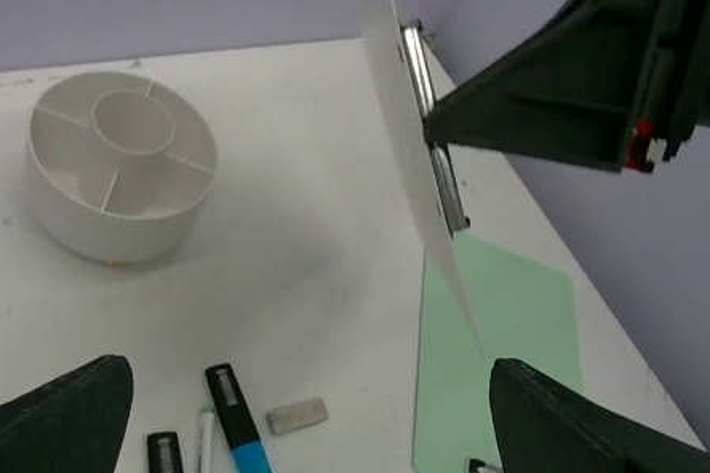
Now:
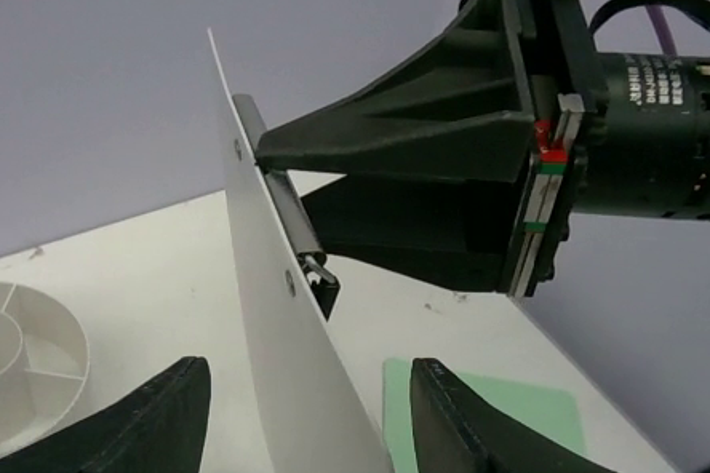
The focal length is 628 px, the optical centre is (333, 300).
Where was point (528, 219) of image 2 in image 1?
moved
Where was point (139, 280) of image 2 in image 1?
[227, 108]
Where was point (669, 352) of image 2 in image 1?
[656, 254]
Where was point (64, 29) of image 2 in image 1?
out of view
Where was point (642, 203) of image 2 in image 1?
moved
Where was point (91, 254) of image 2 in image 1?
[184, 76]
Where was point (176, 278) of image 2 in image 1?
[258, 114]
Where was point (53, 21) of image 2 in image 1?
out of view
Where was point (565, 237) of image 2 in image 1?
moved
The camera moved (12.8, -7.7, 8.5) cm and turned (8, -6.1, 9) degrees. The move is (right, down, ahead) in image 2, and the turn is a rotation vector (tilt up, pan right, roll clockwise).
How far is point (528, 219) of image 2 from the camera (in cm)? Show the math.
In image 1: it moved, so can't triangulate
Depth ≈ 19.3 cm
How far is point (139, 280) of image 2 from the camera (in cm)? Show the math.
In image 1: (227, 108)
Lens distortion: small
Corrected for the turn = (227, 108) rotated by (-8, 6.1, -9) degrees = (276, 215)
Parallax in x = 276 - 139 = 137 px
Pixels from centre = 276 - 333 = -57 px
Depth = (focal length * move right - pixels from centre * move ahead) / parallax = (628 * 12.8 - (-57) * 8.5) / 137 = (8038.4 - (-484.5)) / 137 = 8522.9 / 137 = 62.2 cm
